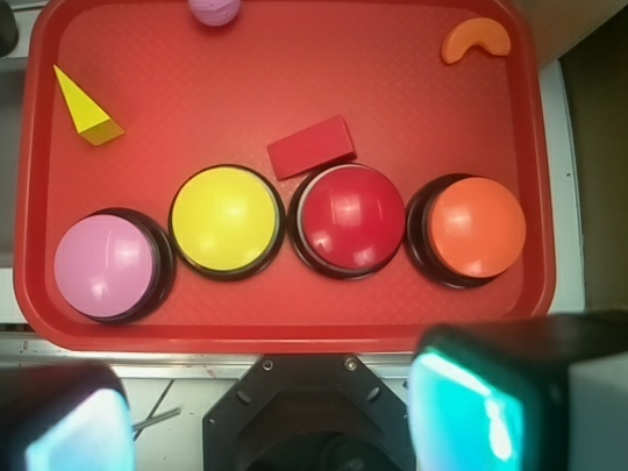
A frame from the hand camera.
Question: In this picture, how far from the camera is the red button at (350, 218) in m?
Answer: around 0.264 m

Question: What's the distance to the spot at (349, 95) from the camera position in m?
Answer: around 0.309 m

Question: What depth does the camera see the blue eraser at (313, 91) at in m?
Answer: no blue eraser in view

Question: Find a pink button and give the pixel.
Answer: (106, 265)

